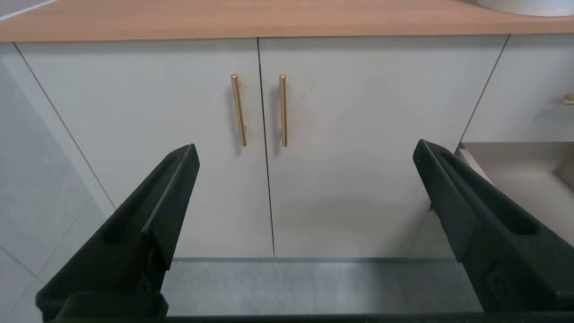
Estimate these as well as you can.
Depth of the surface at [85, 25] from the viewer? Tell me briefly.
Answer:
In camera coordinates, the surface at [85, 25] has a depth of 0.43 meters.
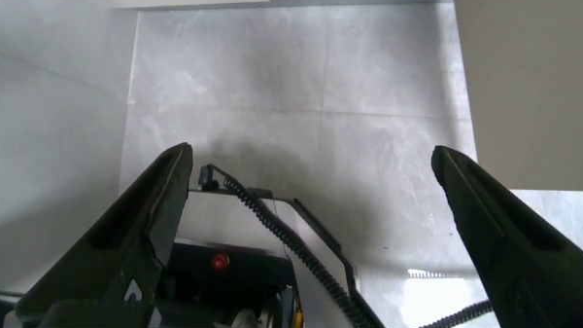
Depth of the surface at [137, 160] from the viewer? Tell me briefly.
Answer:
In camera coordinates, the surface at [137, 160] has a depth of 0.88 meters.
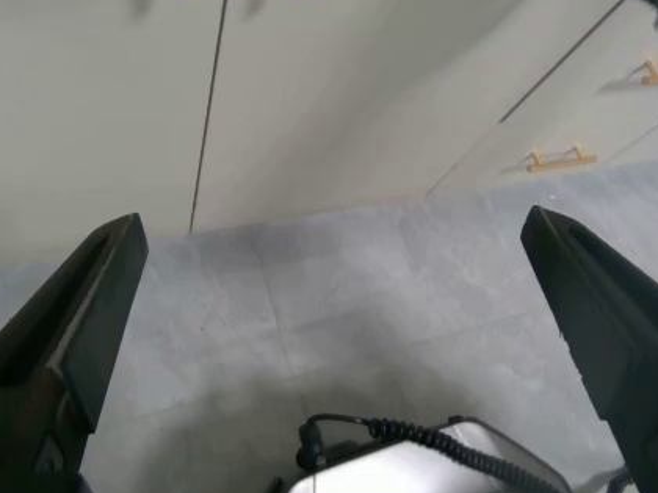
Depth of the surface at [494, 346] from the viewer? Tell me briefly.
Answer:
In camera coordinates, the surface at [494, 346] has a depth of 0.90 meters.
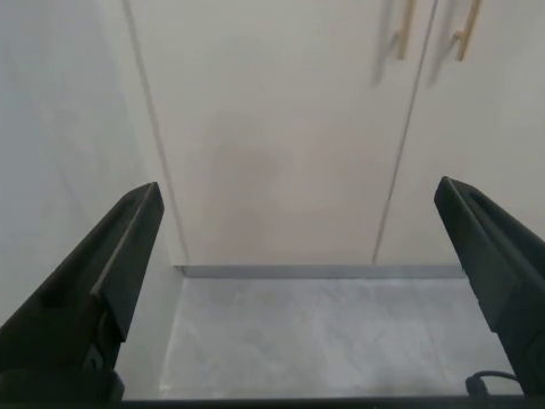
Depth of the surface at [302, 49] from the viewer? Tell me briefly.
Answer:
In camera coordinates, the surface at [302, 49] has a depth of 0.48 meters.
